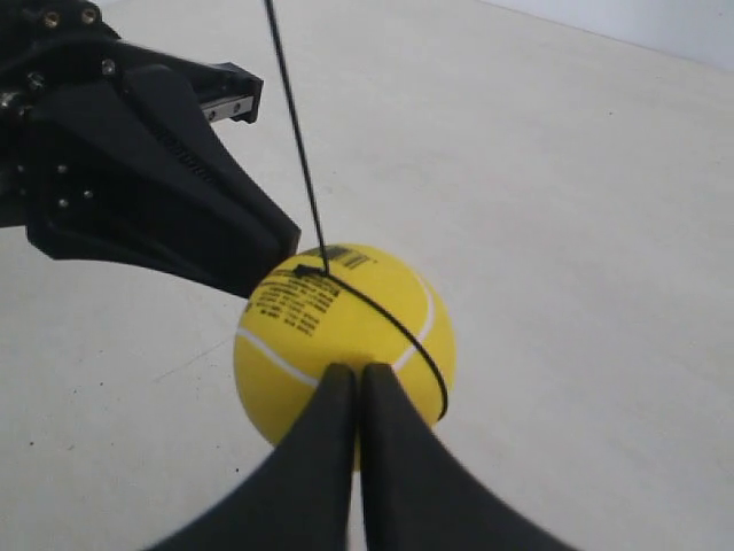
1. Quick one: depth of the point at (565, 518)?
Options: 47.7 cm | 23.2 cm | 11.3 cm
23.2 cm
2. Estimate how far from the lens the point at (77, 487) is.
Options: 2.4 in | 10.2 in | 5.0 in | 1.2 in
10.2 in
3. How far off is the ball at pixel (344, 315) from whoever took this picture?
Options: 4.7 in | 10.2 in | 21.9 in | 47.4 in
4.7 in
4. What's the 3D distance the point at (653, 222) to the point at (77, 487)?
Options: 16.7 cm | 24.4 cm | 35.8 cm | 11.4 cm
35.8 cm
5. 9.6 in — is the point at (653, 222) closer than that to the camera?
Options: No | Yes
No
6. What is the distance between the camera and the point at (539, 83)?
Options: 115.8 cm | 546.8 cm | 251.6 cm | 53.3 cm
53.3 cm
